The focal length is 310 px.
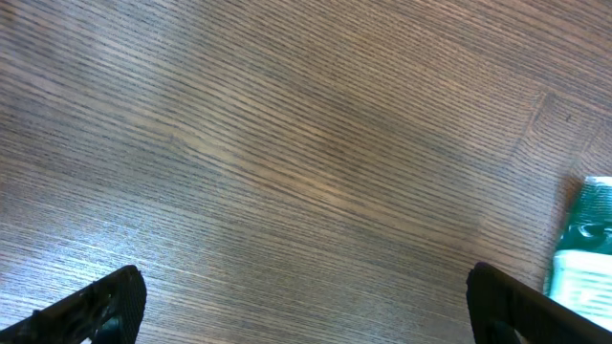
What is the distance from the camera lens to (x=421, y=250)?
16.9 centimetres

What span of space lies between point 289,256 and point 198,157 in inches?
2.68

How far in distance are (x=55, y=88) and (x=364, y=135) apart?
5.62 inches

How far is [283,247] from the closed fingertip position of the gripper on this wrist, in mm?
67

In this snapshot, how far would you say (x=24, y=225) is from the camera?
147 millimetres

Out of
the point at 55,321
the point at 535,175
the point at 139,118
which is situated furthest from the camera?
the point at 535,175

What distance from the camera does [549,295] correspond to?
0.183m

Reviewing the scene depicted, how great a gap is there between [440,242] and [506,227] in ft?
0.127

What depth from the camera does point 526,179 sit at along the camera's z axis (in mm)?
167

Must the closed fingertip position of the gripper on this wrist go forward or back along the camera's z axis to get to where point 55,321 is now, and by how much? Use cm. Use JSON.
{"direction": "back", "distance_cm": 3.3}

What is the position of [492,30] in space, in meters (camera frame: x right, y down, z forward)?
(0.091, -0.070, 0.150)

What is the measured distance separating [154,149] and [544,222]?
0.211 metres

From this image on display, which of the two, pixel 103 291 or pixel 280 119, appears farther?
pixel 280 119

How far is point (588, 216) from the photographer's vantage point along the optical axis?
0.175 meters

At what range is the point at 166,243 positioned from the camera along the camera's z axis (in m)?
0.155

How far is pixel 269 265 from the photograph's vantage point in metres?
0.162

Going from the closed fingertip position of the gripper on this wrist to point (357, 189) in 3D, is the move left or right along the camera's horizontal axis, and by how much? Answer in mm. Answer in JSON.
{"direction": "right", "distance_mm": 26}

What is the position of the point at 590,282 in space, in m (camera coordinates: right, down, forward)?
(0.169, 0.066, 0.184)

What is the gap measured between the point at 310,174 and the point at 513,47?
0.392 ft

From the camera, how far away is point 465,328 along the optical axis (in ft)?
0.598

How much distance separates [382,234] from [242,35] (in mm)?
120

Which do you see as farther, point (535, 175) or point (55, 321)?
point (535, 175)

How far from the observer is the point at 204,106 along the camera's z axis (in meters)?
0.144

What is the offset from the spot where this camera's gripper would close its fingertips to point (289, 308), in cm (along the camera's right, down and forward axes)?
(-0.9, 4.0, 7.3)

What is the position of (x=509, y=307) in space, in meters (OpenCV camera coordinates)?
(0.046, 0.031, 0.071)

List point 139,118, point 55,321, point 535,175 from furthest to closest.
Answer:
point 535,175
point 139,118
point 55,321
